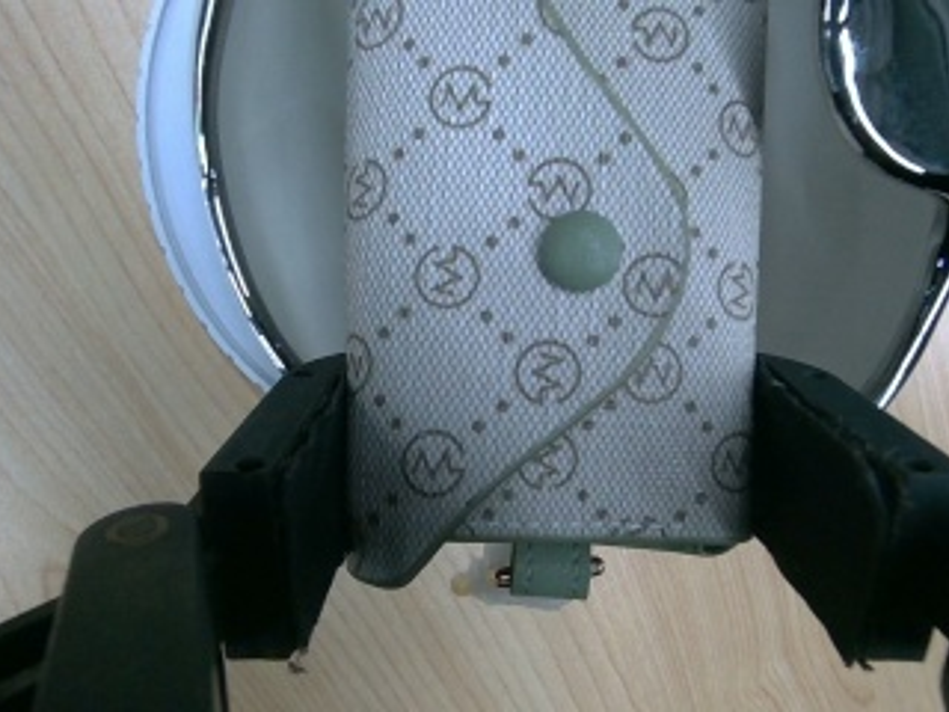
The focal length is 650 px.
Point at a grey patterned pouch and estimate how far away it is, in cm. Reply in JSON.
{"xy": [553, 280], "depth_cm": 8.3}
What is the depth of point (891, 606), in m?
0.068
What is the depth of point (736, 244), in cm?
8.4
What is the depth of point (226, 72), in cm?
9.9
